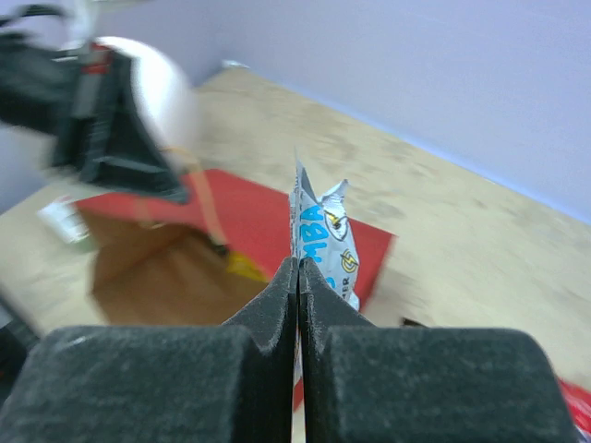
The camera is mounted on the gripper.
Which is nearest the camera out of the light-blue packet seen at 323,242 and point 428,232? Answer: the light-blue packet seen at 323,242
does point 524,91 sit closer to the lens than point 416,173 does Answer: yes
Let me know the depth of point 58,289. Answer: 57.2 centimeters
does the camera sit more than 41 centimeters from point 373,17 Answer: yes
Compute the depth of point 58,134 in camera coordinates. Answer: 23.3 centimeters
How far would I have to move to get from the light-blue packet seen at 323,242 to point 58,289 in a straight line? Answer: 57.1 centimeters
